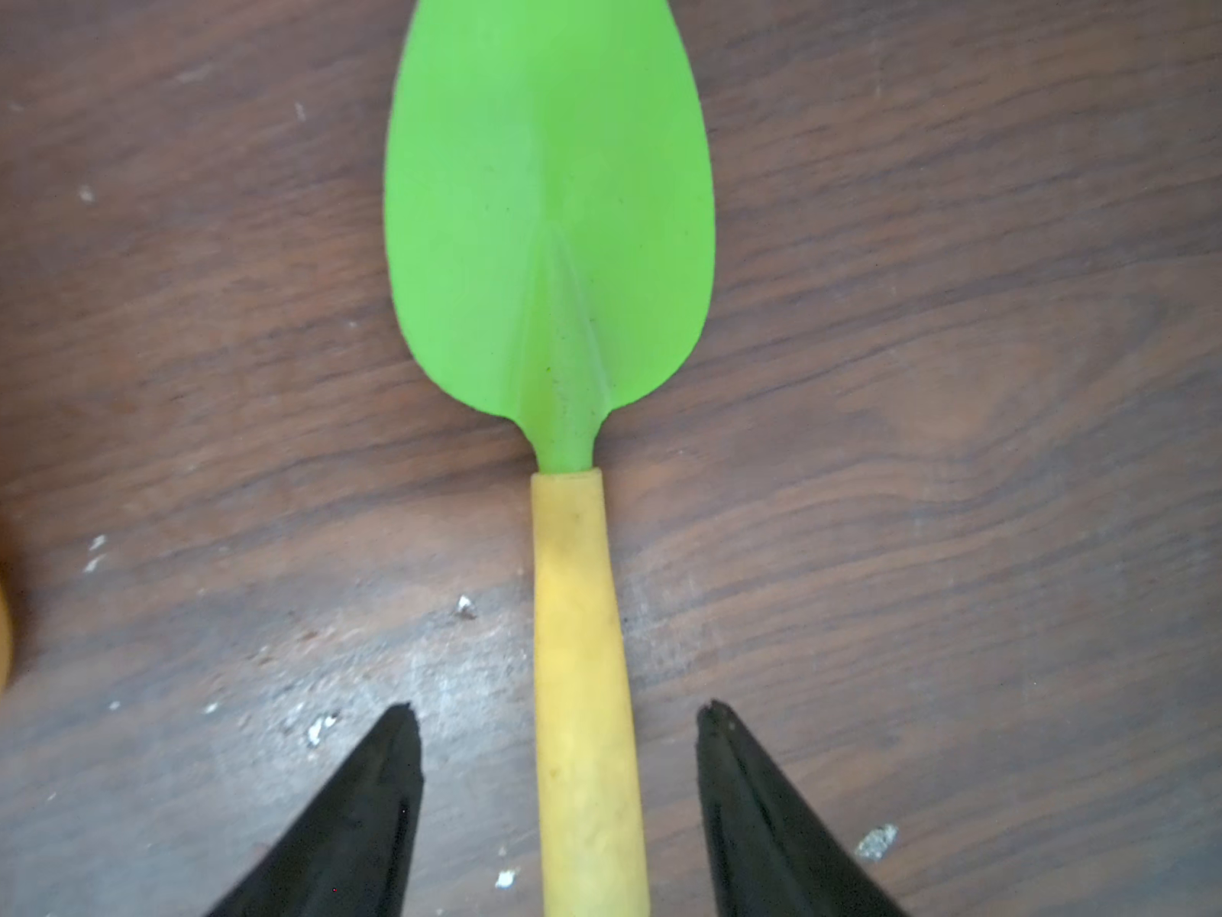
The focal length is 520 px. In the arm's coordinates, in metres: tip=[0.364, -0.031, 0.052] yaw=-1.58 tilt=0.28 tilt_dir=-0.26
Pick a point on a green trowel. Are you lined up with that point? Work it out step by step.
Green trowel: pixel (547, 183)
Where the gripper would land: (545, 669)
Error right in the picture ≈ 0.000 m
Error up in the picture ≈ 0.100 m
Picture right, in the arm's axes = (cos(yaw), sin(yaw)) = (cos(-1.58), sin(-1.58)) = (-0.009, -1.000)
Picture up, in the arm's axes = (-sin(yaw), cos(yaw)) = (1.000, -0.009)
Move = error right * picture right + error up * picture up = 0.000 * (-0.009, -1.000) + 0.100 * (1.000, -0.009) = (0.100, -0.001) m
Target = tip + move = (0.364, -0.031) + (0.100, -0.001) = (0.464, -0.032) m
Distance to move = sqrt(0.100^2 + (-0.001)^2) = 0.100 m
Lined up (within 0.02 m)? 0.100 >= 0.02, so no
